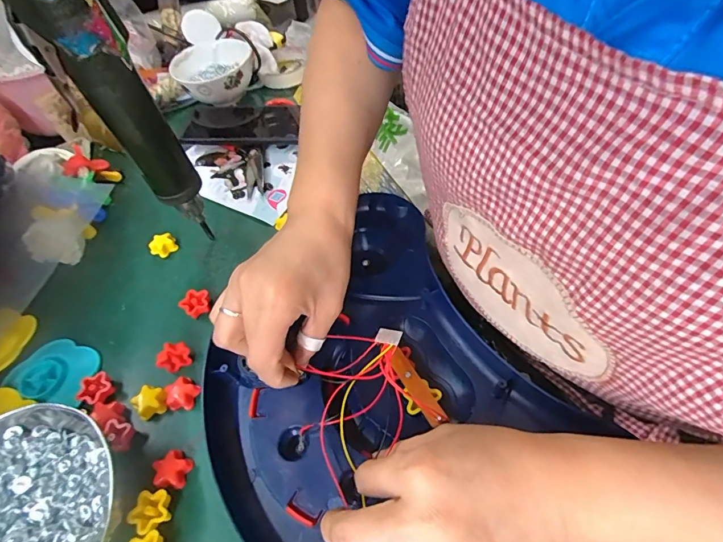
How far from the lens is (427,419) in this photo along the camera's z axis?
0.28 metres

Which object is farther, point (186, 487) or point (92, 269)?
point (92, 269)

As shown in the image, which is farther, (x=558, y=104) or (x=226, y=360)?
(x=226, y=360)

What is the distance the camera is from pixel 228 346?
0.27m

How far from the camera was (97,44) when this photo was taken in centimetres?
27.1

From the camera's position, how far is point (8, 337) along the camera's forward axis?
14.90 inches

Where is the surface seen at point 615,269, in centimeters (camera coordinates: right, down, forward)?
(9.8, -0.1, 15.6)

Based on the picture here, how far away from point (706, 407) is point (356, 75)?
29.9 centimetres

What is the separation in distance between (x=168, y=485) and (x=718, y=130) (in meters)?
0.35

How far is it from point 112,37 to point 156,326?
0.768 feet

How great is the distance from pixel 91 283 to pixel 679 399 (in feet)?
1.59

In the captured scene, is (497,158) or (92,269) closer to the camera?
(497,158)

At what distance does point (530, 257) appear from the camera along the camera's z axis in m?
0.20

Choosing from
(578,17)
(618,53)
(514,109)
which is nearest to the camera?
(618,53)

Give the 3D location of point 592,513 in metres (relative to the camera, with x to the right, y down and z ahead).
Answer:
(0.108, 0.113, 0.185)

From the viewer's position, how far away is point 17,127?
52.3 centimetres

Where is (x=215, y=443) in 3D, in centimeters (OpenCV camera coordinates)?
(-9.8, 11.6, 27.6)

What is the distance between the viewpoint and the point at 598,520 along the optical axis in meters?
0.18

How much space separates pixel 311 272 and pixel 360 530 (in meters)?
0.14

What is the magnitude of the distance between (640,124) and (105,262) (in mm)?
477

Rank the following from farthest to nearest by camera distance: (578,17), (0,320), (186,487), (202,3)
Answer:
(202,3)
(0,320)
(186,487)
(578,17)

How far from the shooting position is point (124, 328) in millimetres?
388

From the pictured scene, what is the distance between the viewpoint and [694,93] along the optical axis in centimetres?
11.9
